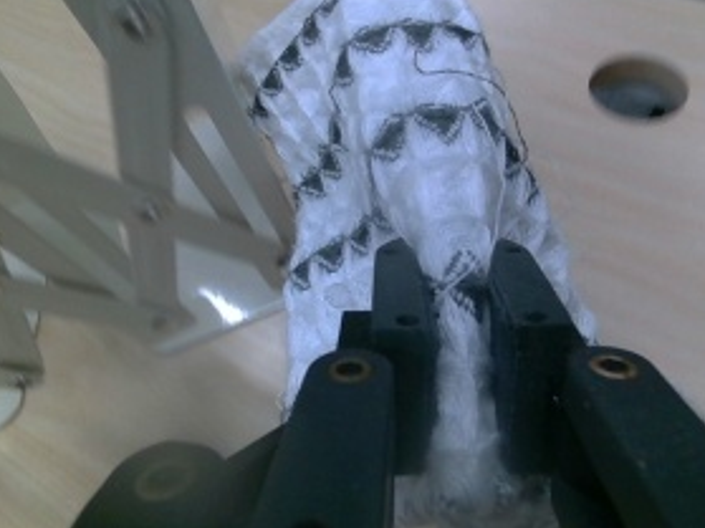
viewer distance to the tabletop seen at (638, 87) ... 28.7 cm.
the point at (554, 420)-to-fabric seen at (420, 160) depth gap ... 4.2 cm.
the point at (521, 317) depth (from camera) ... 7.8 cm.
